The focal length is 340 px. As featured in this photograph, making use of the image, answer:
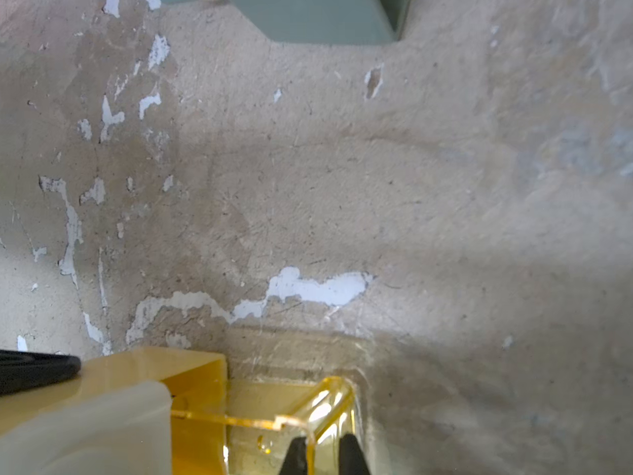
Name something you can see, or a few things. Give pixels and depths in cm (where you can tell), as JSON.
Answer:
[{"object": "tray", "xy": [310, 418]}, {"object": "counter", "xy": [520, 220], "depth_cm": 9.3}]

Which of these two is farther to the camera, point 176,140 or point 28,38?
point 28,38

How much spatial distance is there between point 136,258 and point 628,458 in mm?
191

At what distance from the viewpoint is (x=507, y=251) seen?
0.309ft

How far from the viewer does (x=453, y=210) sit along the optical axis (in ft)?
0.332

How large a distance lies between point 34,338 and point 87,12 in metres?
0.181

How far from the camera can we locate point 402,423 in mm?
104

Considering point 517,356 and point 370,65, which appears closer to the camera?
point 517,356

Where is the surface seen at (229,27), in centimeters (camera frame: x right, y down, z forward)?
(-3.6, -8.1, 14.7)

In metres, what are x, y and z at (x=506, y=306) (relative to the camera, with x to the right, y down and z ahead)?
(0.053, 0.018, 0.093)

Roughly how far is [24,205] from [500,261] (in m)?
0.271

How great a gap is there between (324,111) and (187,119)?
6.8 cm

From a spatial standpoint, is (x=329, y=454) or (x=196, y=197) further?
(x=196, y=197)

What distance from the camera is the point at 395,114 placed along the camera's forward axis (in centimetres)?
11.1

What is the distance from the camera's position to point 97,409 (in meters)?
0.083

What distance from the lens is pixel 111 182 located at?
18.0cm

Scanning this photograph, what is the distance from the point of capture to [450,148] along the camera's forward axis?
4.05 inches

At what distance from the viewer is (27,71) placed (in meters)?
0.227
